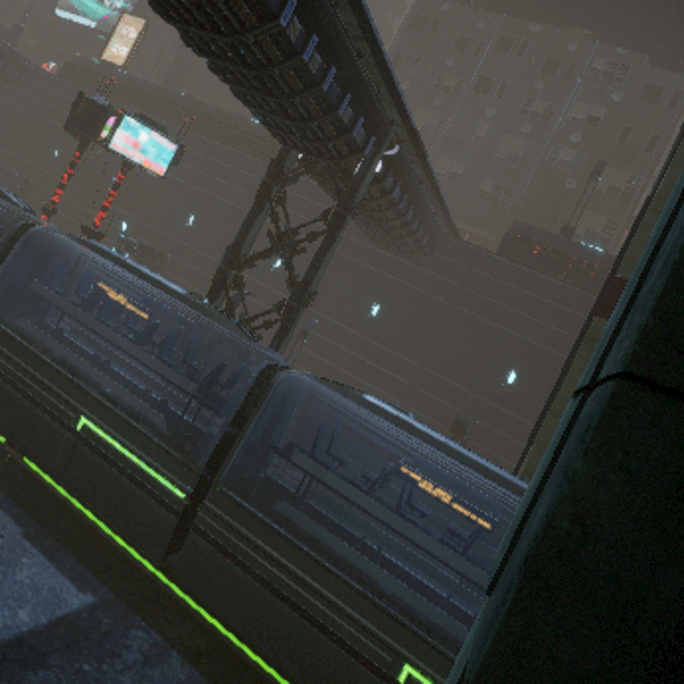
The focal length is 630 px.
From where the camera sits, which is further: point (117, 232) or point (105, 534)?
point (117, 232)

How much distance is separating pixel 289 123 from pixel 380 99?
2998mm

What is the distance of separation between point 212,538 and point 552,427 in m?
8.38

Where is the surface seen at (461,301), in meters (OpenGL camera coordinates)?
(5.25, 2.07, -30.24)

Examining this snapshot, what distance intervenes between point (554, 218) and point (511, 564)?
39.2 meters

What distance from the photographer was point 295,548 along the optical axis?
42.7 feet

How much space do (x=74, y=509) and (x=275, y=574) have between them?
5.90 meters

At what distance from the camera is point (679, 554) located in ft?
4.78

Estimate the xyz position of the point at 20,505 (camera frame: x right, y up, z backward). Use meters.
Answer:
(-7.68, -3.84, -14.79)

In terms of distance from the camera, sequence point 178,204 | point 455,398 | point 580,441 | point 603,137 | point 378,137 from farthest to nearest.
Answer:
point 603,137
point 178,204
point 455,398
point 378,137
point 580,441

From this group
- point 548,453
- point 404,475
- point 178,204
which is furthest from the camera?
point 178,204

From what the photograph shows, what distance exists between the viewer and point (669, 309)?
1.61 meters

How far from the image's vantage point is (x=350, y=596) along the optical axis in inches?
499

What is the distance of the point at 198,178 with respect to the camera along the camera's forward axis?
3440 cm

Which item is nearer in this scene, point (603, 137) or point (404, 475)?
point (404, 475)

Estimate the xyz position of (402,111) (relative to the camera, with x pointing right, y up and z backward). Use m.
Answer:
(1.61, 6.36, -17.04)

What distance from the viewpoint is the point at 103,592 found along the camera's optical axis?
13704mm

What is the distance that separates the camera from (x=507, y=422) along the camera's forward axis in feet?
96.4

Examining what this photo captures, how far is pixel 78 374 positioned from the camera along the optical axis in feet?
51.5

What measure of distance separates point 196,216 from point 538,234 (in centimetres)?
1766

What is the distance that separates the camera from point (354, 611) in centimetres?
1265

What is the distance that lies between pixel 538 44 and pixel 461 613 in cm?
3701

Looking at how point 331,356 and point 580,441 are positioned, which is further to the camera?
point 331,356
